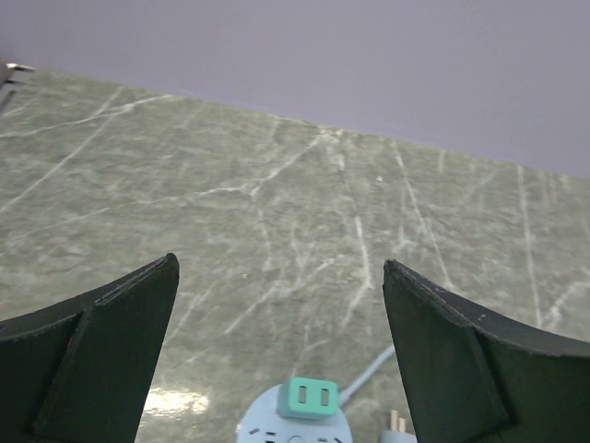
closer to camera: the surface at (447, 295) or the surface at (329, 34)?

The surface at (447, 295)

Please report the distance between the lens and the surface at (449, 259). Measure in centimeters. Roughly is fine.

48 cm

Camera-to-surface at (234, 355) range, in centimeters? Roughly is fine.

36 cm

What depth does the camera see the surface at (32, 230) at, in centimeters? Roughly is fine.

38 cm

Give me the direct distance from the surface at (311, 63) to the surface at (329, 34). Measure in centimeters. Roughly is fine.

5 cm

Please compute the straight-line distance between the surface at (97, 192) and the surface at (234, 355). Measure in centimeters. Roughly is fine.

25 cm

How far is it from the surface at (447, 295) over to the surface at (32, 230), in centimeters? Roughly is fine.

42 cm

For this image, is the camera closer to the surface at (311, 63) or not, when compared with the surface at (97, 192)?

No

